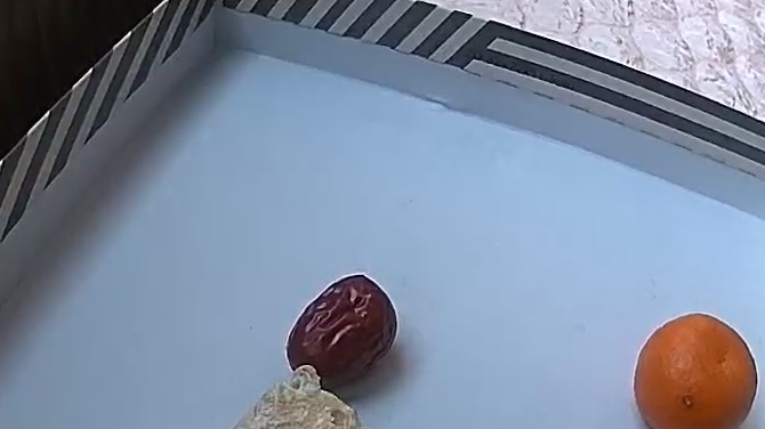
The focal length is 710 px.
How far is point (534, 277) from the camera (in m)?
0.186
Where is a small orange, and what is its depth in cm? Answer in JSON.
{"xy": [695, 370], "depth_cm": 14.0}
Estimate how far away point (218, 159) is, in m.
0.210
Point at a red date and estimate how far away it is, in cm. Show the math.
Location: (346, 329)
Opposite edges: (312, 301), (371, 366)
Apparent size = sqrt((371 - 312)^2 + (366 - 301)^2) = 88 px
True size: about 2.0 cm
Depth = focal length * true size / apparent size = 710 * 2.0 / 88 = 16.1 cm
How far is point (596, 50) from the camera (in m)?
0.260
